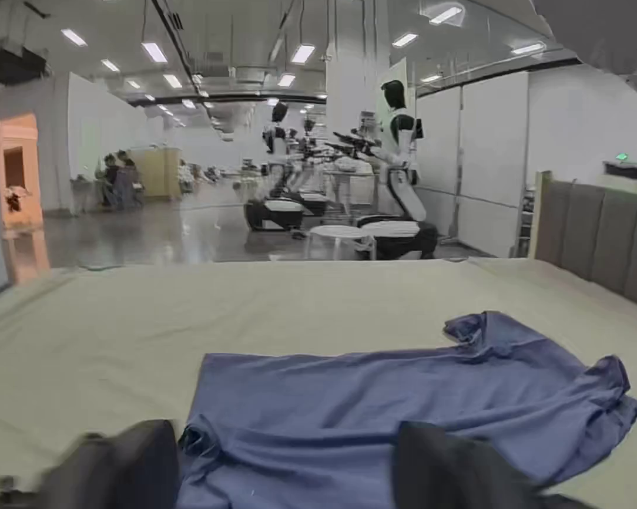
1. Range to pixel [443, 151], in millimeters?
3745
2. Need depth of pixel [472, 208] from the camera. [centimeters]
332.3
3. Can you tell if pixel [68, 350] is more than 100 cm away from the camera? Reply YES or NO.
NO.
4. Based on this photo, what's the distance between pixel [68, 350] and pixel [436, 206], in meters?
4.075
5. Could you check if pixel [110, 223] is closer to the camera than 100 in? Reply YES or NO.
NO.
